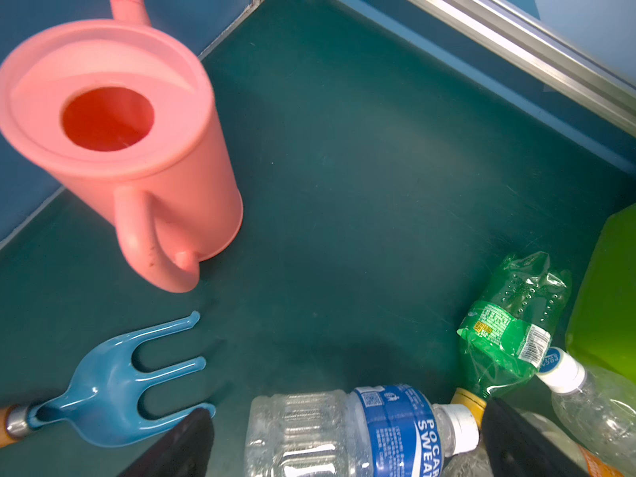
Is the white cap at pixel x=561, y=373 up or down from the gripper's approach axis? Down.
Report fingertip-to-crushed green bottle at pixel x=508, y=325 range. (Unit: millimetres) Approximately 202mm.
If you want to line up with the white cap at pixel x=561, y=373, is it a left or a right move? Right.
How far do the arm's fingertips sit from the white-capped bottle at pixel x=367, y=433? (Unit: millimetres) Approximately 85mm.
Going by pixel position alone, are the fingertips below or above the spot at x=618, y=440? Above.
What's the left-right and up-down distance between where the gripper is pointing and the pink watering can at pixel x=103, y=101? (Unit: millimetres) Left: 123mm, then up: 96mm.
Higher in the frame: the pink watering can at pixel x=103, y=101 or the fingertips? The pink watering can at pixel x=103, y=101.
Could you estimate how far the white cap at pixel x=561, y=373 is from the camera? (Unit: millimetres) Approximately 221mm.
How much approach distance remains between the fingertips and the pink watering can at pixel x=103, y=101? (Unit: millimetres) Approximately 101mm.
